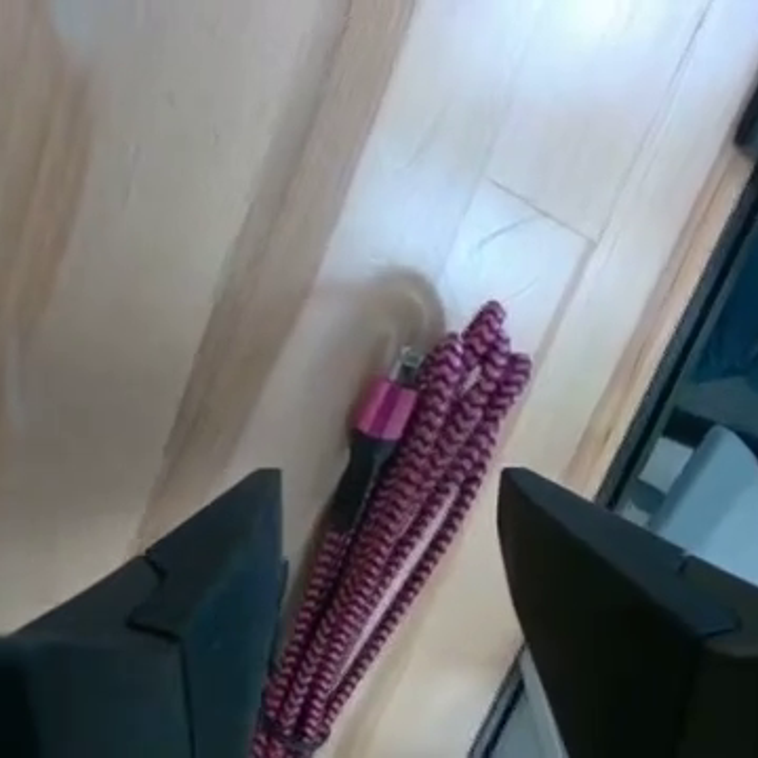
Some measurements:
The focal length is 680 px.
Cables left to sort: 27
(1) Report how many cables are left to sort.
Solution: There are 27 cables left to sort.
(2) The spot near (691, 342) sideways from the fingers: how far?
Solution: 9.9 centimetres right
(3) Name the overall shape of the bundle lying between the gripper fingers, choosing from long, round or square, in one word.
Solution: Long
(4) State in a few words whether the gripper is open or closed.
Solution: It is open
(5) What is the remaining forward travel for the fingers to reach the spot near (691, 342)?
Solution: approximately 10.4 centimetres
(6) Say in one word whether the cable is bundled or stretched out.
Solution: Bundled
